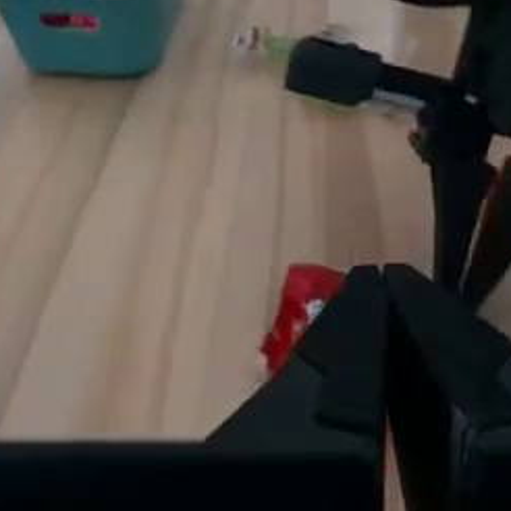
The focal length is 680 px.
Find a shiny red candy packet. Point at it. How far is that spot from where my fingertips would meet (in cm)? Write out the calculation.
Where the fingertips would meet: at (372, 298), depth ≈ 11.0 cm
Shiny red candy packet: at (312, 281), depth ≈ 28.3 cm
Ahead = object depth - fingertip depth = 28.3 - 11.0 = 17.3 cm
Right of the fingertips ≈ -0.9 cm
Down from the fingertips ≈ 2.3 cm
Straight-line distance = √(ahead² + right² + down²) = √(17.3² + (-0.9)² + 2.3²) = 17.5 cm
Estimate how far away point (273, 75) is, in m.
0.421
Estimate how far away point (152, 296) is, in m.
0.288
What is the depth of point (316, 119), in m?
0.388
